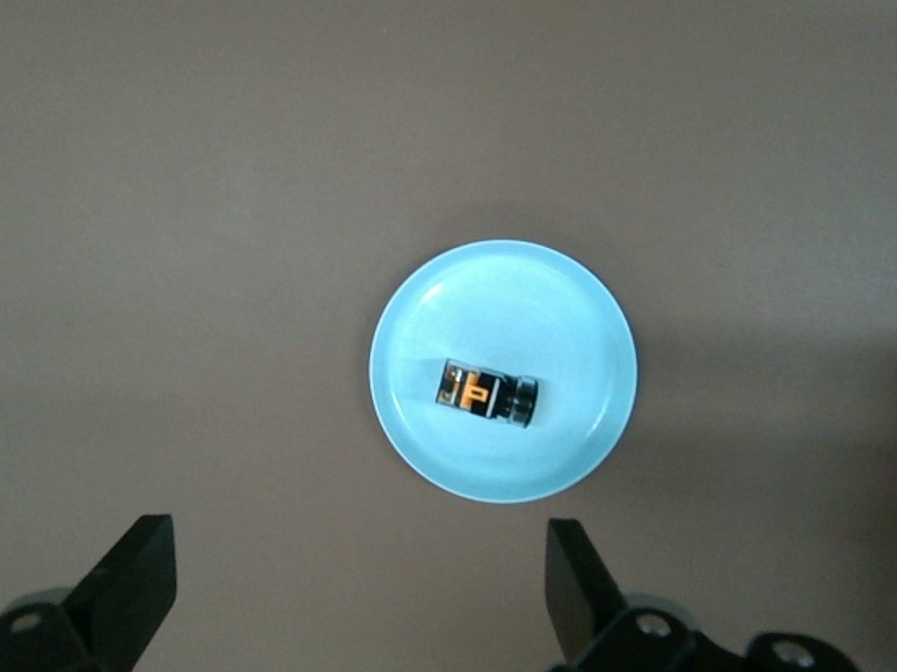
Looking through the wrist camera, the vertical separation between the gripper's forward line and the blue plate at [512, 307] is 4.1 centimetres up.
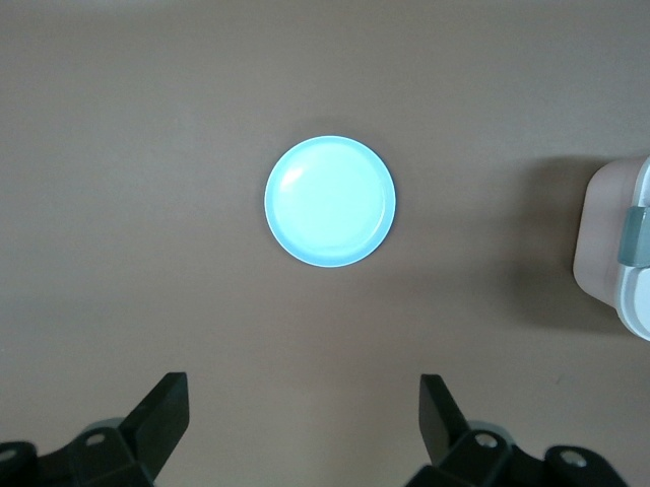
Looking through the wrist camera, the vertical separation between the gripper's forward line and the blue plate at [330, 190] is 11.0 centimetres up.
